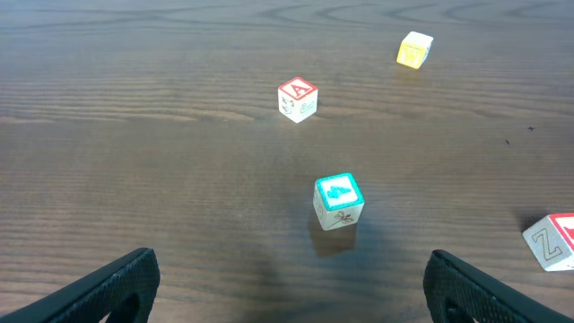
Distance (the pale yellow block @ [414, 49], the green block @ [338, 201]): 247 millimeters
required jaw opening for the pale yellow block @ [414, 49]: 34 millimeters
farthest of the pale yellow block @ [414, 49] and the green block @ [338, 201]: the pale yellow block
